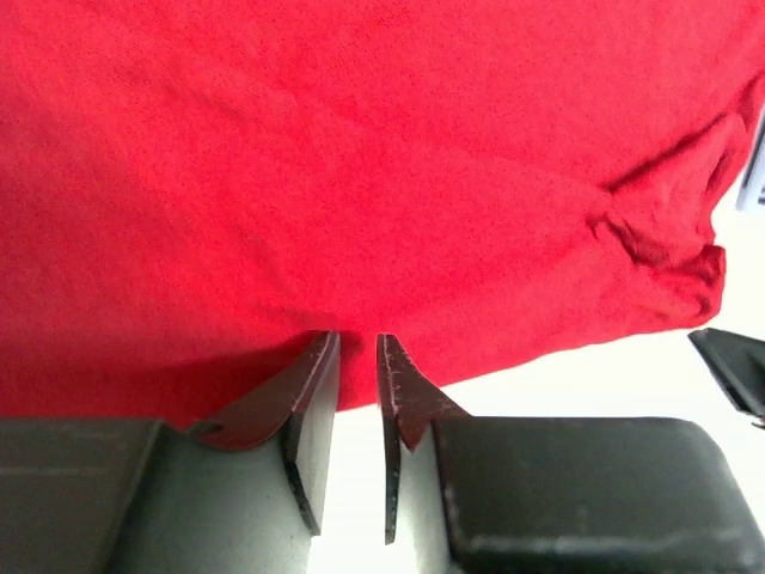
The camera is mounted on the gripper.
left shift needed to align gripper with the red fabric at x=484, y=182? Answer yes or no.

No.

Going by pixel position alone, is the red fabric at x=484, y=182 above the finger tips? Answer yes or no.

Yes.

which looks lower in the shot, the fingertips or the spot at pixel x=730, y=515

The spot at pixel x=730, y=515.

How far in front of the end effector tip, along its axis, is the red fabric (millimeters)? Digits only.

69

